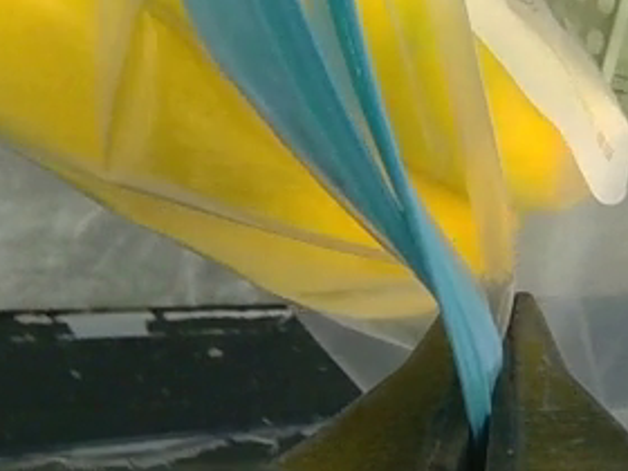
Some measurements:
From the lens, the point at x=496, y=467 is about 8.0 cm away.
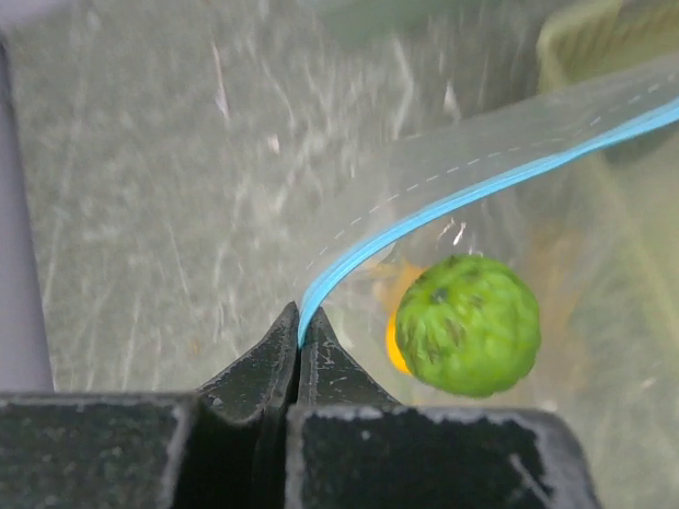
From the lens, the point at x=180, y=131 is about 51.5 cm away.
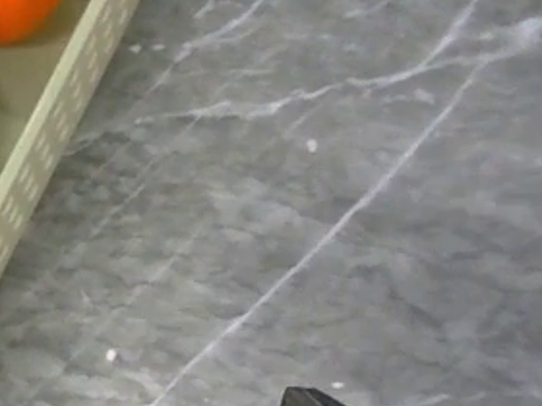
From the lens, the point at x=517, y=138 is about 41.1 cm away.
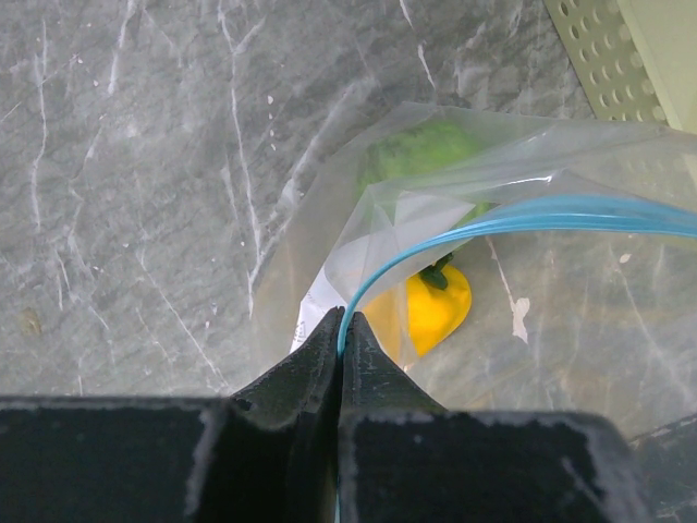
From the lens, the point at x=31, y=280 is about 32.6 cm away.
